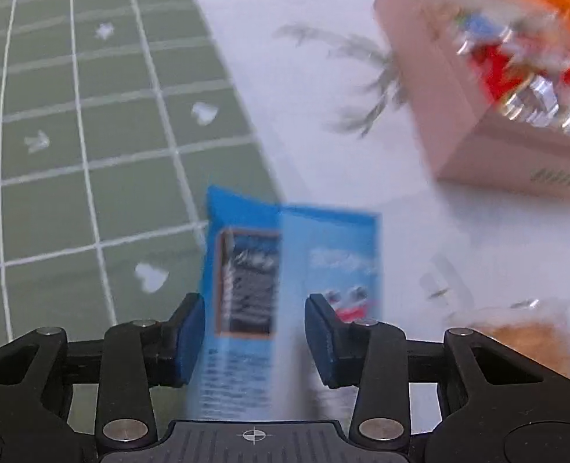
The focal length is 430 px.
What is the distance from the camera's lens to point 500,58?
12.17 inches

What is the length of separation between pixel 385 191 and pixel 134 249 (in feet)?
0.477

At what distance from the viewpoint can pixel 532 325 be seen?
20.5 cm

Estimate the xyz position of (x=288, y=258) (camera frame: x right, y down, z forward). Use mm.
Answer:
(2, 12, 201)

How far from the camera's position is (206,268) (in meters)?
0.191

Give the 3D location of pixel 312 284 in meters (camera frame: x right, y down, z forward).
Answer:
(0.013, 0.024, 0.198)

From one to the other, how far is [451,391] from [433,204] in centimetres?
19.1

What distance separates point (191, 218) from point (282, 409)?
4.08 inches

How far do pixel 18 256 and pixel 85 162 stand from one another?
0.064 metres

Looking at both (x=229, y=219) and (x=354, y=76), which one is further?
(x=354, y=76)

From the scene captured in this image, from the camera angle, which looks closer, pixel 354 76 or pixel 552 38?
pixel 354 76

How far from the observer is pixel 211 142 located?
0.241 m

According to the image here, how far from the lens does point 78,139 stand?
220mm

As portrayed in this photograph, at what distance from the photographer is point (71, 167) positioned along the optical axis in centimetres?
21.1

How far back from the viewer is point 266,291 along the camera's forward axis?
0.189 meters

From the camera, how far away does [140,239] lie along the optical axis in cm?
20.3

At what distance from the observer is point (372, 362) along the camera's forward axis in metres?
0.085

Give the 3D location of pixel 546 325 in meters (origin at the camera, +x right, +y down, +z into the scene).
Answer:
(0.144, 0.054, 0.204)

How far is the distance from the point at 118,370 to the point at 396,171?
0.222 meters

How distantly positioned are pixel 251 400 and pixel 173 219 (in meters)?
0.098

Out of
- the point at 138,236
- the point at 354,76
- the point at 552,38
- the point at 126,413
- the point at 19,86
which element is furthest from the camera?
the point at 552,38

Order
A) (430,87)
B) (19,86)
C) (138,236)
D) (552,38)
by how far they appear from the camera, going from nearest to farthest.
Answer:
(138,236) → (19,86) → (430,87) → (552,38)

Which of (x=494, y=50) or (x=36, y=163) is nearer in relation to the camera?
(x=36, y=163)
